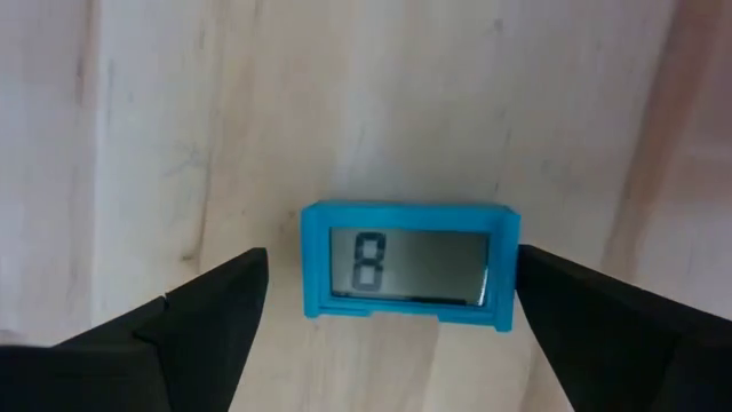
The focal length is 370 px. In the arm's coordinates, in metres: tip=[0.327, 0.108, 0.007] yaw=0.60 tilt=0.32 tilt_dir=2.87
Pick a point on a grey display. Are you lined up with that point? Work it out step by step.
Grey display: pixel (392, 263)
Spot straight below the gripper: (402, 260)
Error right in the picture ≈ -0.003 m
Error up in the picture ≈ -0.001 m
Picture right, in the arm's axes = (cos(yaw), sin(yaw)) = (cos(0.60), sin(0.60)) = (0.825, 0.565)
Picture up, in the arm's axes = (-sin(yaw), cos(yaw)) = (-0.565, 0.825)
Move = error right · picture right + error up · picture up = -0.003 · (0.825, 0.565) + (-0.001) · (-0.565, 0.825) = (-0.002, -0.003) m
New position = tip + move = (0.327, 0.108) + (-0.002, -0.003) = (0.325, 0.105) m
Length of the move = √((-0.002)² + (-0.003)²) = 0.004 m
Lined up (within 0.02 m)? 0.004 < 0.02, so yes
